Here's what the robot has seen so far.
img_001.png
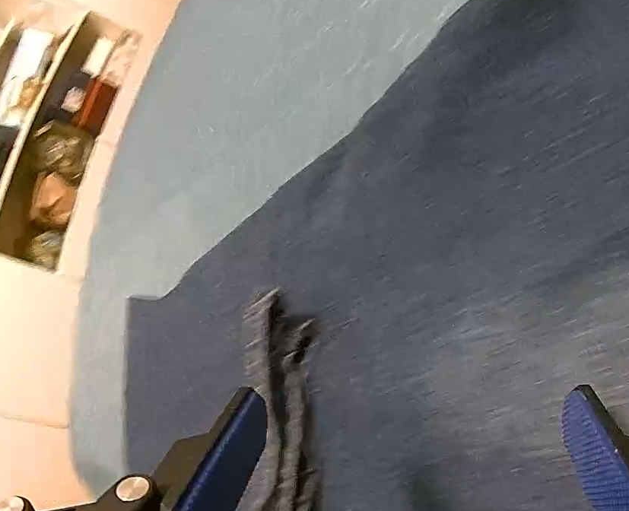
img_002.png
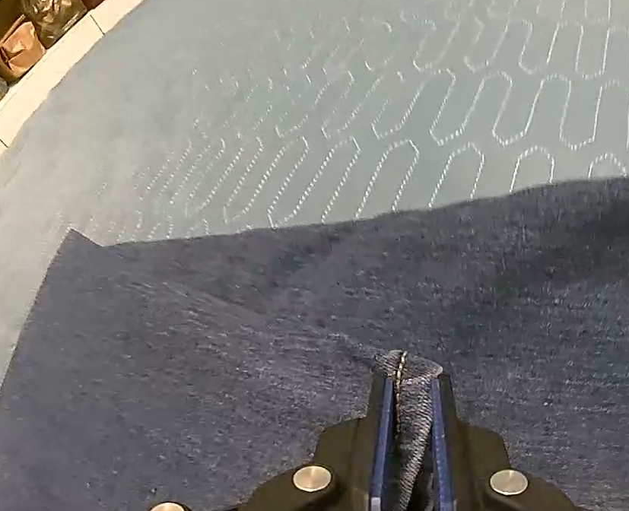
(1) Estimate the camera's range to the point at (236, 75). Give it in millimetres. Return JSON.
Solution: {"answer_mm": 416}
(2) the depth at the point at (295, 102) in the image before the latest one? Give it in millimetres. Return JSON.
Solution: {"answer_mm": 342}
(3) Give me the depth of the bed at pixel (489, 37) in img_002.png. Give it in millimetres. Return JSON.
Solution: {"answer_mm": 315}
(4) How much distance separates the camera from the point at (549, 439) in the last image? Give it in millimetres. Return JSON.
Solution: {"answer_mm": 143}
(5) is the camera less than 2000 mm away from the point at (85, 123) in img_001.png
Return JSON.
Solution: {"answer": true}
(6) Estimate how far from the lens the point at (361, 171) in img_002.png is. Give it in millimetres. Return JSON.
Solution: {"answer_mm": 280}
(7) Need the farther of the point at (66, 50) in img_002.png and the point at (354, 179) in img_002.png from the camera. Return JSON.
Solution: {"answer": "point at (66, 50) in img_002.png"}
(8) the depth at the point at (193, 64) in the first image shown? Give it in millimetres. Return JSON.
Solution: {"answer_mm": 617}
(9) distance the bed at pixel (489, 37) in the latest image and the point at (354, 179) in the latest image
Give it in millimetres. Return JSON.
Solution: {"answer_mm": 164}
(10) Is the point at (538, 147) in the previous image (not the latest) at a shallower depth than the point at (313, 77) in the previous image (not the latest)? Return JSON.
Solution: {"answer": true}
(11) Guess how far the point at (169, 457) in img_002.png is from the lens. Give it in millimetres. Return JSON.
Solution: {"answer_mm": 203}
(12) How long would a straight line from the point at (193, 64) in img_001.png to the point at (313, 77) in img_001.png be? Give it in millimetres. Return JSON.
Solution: {"answer_mm": 359}
